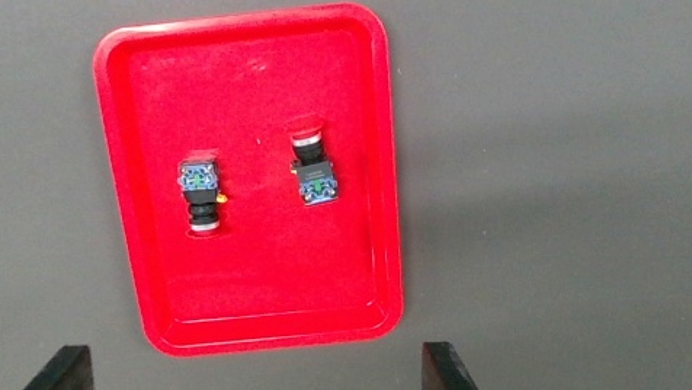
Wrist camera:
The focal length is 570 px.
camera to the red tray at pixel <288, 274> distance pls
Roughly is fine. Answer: approximately 586 mm
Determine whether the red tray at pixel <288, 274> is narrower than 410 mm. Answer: yes
